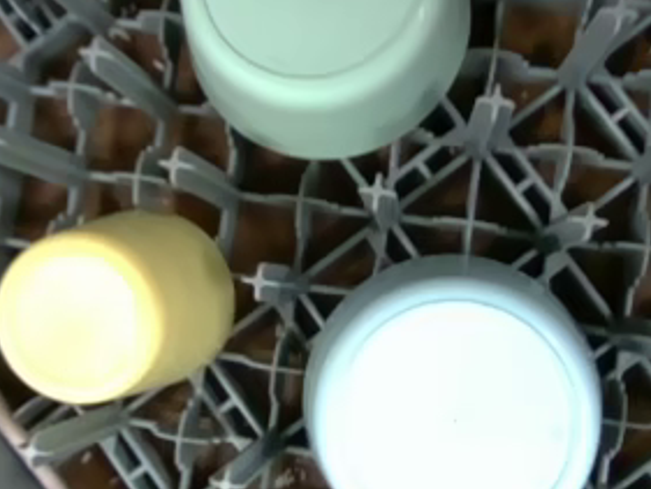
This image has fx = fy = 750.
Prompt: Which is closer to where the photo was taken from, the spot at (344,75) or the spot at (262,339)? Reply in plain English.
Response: The spot at (344,75), I think.

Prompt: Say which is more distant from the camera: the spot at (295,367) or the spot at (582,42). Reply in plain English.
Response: The spot at (295,367).

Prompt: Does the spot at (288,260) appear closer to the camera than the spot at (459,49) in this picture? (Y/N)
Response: N.

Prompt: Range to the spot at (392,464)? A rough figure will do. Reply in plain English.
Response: The depth is 0.25m.

